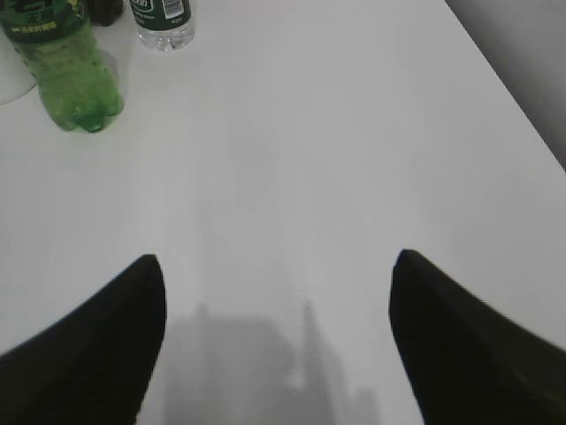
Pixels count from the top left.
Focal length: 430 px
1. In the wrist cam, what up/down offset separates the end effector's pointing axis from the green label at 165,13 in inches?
Relative to where the jaws point in the wrist view, the green label at 165,13 is 2.4 inches up.
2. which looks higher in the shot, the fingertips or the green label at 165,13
The green label at 165,13 is higher in the shot.
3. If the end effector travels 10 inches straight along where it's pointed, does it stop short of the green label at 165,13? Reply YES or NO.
YES.
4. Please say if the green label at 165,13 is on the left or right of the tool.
From the hand's current position, the green label at 165,13 is to the left.
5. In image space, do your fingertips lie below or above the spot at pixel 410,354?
The fingertips appear above the spot at pixel 410,354 in the 2D image.
